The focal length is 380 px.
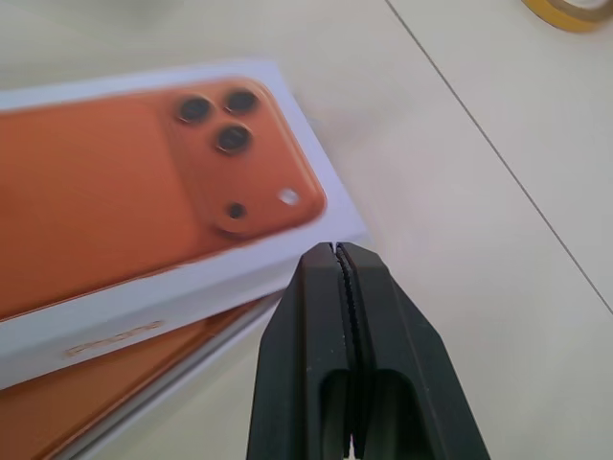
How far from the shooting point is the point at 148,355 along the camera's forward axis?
143 mm

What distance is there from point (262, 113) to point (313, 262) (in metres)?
0.122

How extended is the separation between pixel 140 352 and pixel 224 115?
0.108 metres

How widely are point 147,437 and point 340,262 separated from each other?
120 mm

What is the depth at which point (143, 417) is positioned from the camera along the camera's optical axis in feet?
0.485

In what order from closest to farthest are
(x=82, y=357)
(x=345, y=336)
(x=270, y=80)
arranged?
(x=345, y=336)
(x=82, y=357)
(x=270, y=80)

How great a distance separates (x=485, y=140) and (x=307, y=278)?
215 mm

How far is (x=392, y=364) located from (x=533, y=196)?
232mm

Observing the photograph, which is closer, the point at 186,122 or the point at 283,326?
the point at 283,326

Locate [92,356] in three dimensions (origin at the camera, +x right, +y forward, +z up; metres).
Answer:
(-0.076, 0.136, -0.046)

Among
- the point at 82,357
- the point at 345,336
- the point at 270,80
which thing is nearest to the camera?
the point at 345,336

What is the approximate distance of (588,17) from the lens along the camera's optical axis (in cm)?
30.5

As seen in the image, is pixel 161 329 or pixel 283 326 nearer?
pixel 283 326

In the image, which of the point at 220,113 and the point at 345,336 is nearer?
the point at 345,336

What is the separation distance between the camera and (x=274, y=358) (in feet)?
0.205

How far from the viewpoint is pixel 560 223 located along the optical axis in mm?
243

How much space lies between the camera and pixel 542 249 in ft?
0.764

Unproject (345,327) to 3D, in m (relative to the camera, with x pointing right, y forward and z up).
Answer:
(0.008, 0.068, -0.018)

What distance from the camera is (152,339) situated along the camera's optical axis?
0.145 metres

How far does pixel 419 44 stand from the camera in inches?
9.80

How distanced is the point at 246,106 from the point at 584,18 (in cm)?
30.3

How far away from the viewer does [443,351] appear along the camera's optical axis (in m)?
0.065

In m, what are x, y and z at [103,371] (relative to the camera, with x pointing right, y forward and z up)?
(-0.072, 0.137, -0.052)
